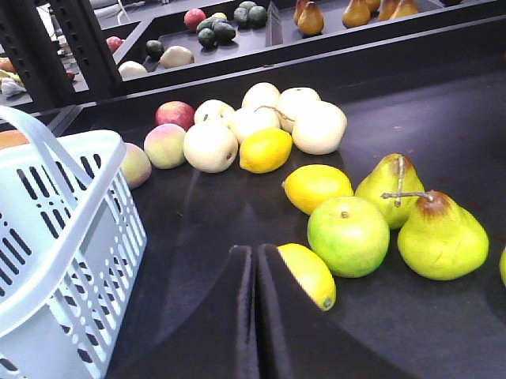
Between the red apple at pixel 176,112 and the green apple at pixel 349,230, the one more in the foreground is the green apple.
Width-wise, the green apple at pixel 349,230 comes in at eight centimetres.
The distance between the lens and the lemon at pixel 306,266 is thirty-six centimetres.
